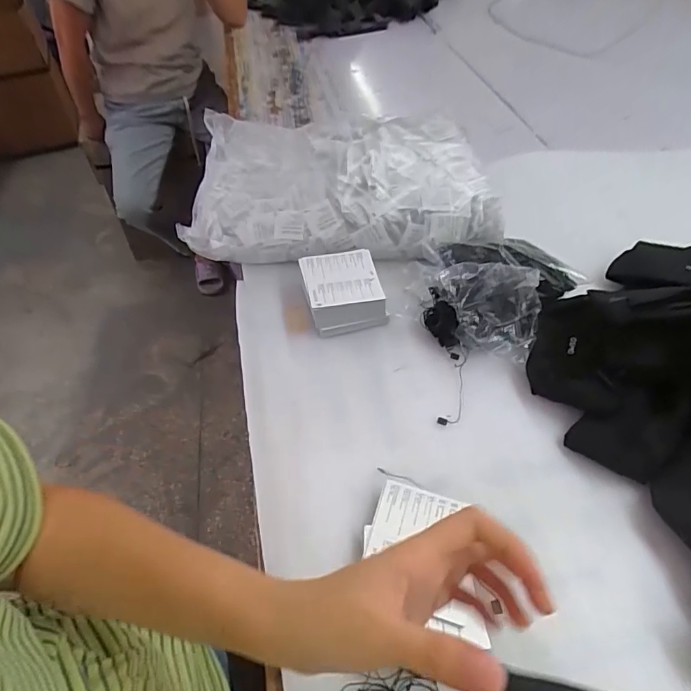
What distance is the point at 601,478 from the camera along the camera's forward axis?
1.561 feet

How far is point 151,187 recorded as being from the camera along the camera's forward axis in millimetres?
1450

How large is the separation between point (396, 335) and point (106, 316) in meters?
1.656

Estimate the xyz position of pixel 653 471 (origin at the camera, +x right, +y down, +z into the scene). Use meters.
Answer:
(0.292, 0.119, 0.460)

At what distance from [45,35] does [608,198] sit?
8.161 ft

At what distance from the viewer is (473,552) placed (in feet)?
0.852

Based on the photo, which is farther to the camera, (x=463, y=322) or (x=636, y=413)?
(x=463, y=322)

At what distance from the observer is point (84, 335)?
6.363 feet

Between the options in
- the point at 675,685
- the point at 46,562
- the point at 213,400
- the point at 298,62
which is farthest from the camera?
the point at 213,400

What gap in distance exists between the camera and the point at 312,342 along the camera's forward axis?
0.606m

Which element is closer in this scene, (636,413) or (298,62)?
(636,413)

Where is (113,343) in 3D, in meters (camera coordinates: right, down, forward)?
(-0.915, -0.007, 1.911)

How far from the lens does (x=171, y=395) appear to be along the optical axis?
159.5 cm

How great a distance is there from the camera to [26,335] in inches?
77.17

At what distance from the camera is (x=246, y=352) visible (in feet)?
1.998

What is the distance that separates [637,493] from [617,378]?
0.122 m

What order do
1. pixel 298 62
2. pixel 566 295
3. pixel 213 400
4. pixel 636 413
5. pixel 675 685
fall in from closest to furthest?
pixel 675 685 → pixel 636 413 → pixel 566 295 → pixel 298 62 → pixel 213 400

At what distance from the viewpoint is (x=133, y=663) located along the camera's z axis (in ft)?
1.075

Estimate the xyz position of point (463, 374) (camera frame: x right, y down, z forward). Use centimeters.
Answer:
(13.6, 3.4, 56.0)

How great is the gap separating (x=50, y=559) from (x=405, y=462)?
0.315m

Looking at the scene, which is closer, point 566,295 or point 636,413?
point 636,413

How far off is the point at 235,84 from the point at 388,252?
0.850 metres

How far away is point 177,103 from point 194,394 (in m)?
0.882
